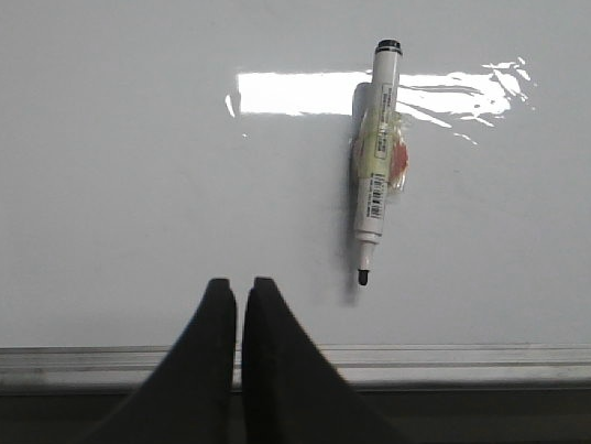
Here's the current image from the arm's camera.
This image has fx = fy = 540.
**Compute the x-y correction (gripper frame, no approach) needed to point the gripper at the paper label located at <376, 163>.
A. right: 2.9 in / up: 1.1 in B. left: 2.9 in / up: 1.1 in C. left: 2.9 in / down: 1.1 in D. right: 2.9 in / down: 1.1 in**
D

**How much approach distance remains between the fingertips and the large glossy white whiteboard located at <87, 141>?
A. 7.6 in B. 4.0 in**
A

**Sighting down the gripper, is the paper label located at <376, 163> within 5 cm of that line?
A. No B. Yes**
A

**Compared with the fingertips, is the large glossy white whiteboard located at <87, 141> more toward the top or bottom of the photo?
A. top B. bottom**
A

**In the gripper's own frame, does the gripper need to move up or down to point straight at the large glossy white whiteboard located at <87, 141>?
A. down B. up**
A

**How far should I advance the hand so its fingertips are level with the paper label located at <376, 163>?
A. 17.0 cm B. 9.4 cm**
A

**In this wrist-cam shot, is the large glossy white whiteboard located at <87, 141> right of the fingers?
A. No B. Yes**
A

